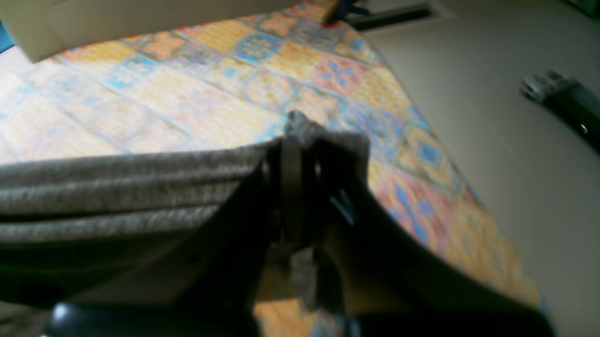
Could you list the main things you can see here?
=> grey cloth, patterned surface, black gripper, pale panels
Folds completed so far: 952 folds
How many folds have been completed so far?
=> So far, 952 folds have been completed.
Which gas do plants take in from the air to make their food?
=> carbon dioxide
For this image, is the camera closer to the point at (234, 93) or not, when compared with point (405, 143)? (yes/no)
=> No.
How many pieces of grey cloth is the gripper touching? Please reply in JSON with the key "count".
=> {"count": 1}
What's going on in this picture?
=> A dark gripper is at a bunched grey cloth lying over a colourful tile-patterned surface, with plain pale surfaces around it.
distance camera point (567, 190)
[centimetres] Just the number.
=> 29.8
